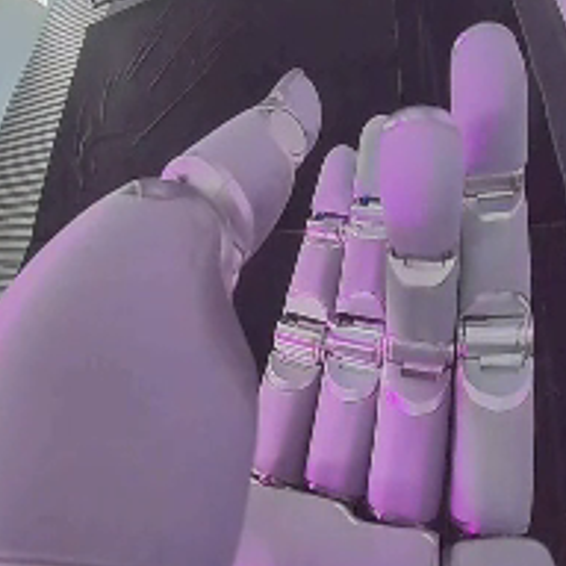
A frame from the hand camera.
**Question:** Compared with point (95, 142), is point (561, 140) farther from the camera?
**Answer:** no

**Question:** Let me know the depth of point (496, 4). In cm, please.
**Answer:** 81.4 centimetres

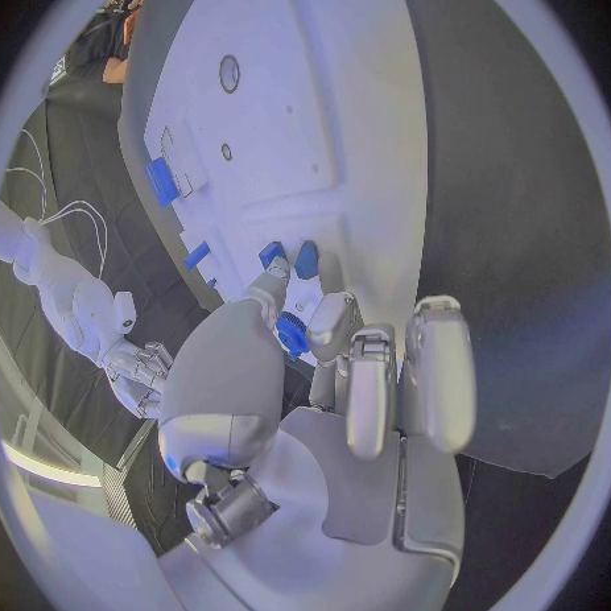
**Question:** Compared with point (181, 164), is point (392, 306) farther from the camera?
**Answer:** no

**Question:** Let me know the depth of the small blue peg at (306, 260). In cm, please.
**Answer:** 12.5 centimetres

